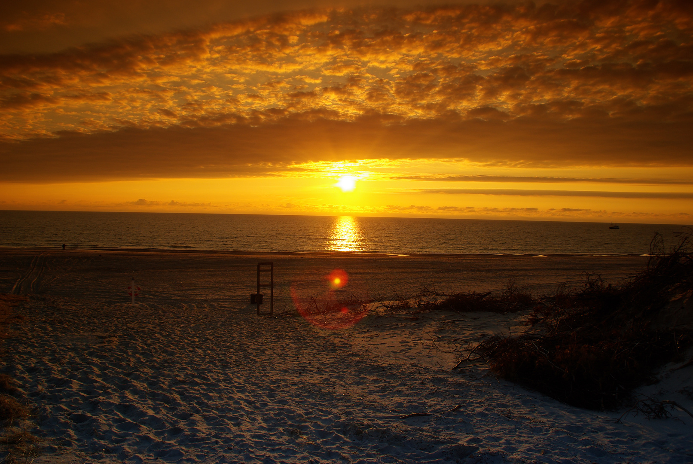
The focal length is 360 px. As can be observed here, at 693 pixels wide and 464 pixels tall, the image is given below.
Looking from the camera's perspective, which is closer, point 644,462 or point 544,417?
point 644,462

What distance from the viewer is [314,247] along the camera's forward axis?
182 feet

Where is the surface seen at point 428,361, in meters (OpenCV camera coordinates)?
(1.62, 2.58, 7.23)

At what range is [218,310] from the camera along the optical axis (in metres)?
13.2

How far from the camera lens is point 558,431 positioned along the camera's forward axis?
14.8 ft

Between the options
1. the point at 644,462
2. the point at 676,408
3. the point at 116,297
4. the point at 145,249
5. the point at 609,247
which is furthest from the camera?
the point at 609,247

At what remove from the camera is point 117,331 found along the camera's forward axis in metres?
9.91

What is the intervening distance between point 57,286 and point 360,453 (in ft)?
65.5

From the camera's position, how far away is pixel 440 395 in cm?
567

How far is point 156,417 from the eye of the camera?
509cm

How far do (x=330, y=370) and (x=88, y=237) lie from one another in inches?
2749

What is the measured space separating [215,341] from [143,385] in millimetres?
2891

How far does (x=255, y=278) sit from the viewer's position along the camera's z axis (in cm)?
2141

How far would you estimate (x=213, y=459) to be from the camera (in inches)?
162

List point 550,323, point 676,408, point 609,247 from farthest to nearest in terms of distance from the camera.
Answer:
point 609,247
point 550,323
point 676,408

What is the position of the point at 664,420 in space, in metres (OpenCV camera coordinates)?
(3.91, 2.32, 4.49)

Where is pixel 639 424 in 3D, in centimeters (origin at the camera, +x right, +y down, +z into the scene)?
(363, 239, 452)

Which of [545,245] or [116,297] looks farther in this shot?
[545,245]

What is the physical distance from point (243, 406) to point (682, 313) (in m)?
7.04

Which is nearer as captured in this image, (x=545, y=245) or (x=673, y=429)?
(x=673, y=429)

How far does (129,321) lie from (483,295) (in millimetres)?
10704

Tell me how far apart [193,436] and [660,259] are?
853 cm

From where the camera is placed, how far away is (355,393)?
232 inches
